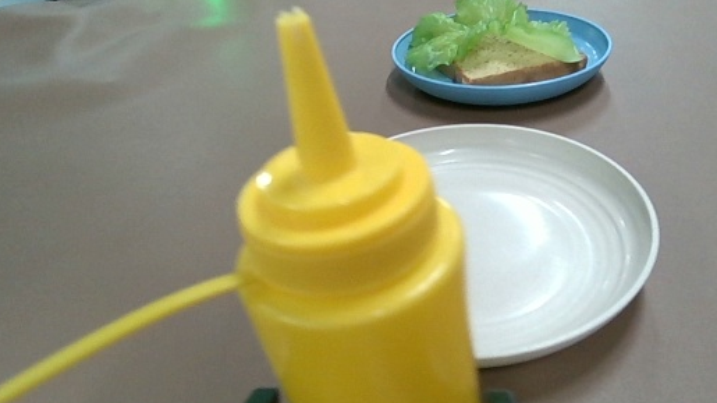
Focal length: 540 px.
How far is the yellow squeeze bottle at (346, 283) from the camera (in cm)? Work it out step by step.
Real span ≈ 4.3 cm
Opposite edges: (241, 295), (462, 271)
Span in pixels = sqrt((462 - 241)^2 + (295 - 271)^2) = 222 px
Distance from the camera = focal length * real span / span in pixels = 540 * 4.3 / 222 = 10.5 cm
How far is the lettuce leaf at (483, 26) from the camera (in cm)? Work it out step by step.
Real span ≈ 13.8 cm
Opposite edges: (414, 32), (563, 21)
Span in pixels = sqrt((563 - 414)^2 + (32 - 21)^2) = 149 px
Distance from the camera = focal length * real span / span in pixels = 540 * 13.8 / 149 = 50.0 cm
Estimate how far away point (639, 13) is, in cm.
59.6
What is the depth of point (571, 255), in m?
0.296
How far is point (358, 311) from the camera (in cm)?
9.8
